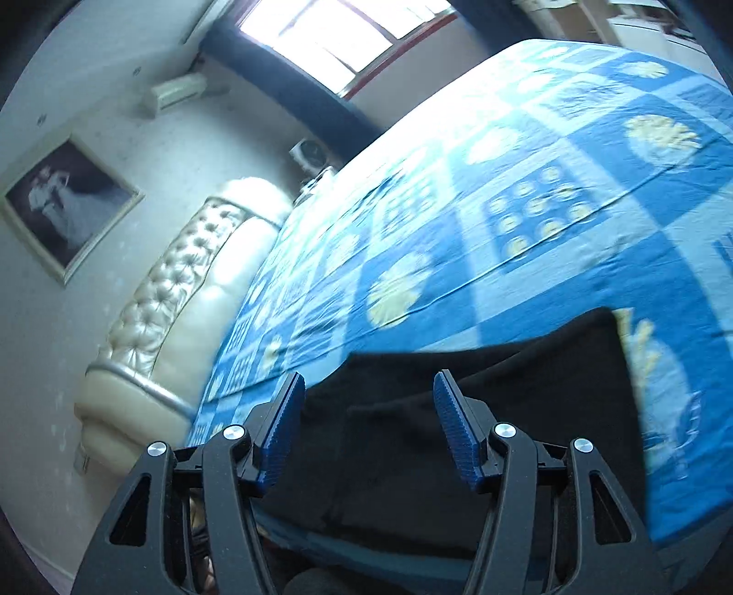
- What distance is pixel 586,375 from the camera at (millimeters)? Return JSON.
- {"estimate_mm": 157}
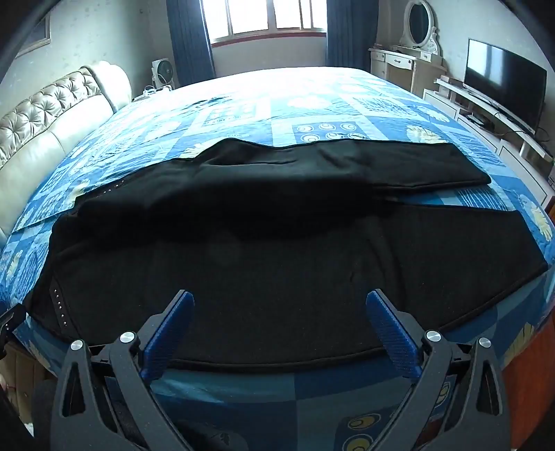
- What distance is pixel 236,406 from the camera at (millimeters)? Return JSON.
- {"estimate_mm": 115}
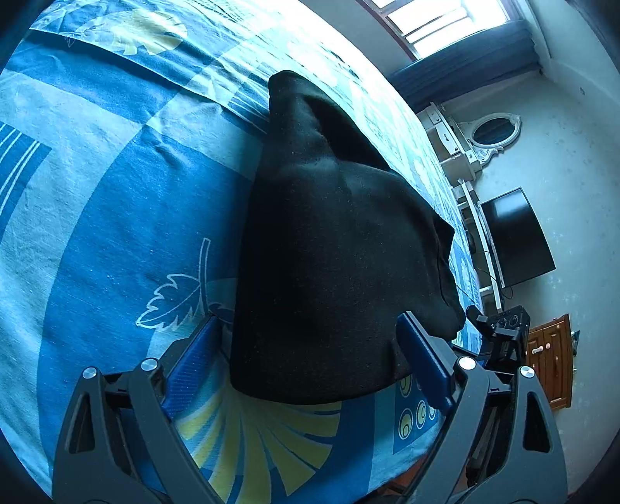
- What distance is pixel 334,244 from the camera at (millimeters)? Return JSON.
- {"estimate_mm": 124}
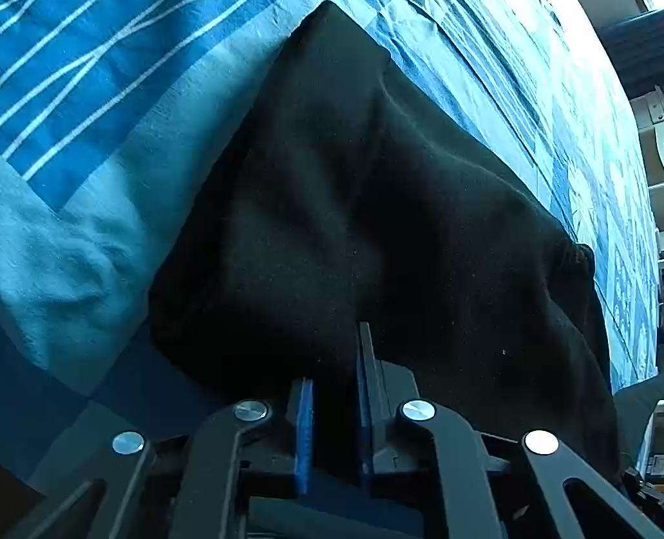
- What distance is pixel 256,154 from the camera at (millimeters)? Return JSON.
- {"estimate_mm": 111}
